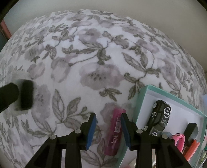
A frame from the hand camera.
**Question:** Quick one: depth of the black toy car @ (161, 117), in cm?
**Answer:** 10.3 centimeters

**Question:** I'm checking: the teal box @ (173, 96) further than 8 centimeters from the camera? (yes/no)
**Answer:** yes

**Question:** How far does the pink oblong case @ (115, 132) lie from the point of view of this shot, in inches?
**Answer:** 4.4 inches

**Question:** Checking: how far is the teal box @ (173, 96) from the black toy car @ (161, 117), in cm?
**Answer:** 5.2 centimeters

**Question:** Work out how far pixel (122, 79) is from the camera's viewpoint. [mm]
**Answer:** 153 millimeters

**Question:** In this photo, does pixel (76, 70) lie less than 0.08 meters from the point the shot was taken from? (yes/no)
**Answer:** no

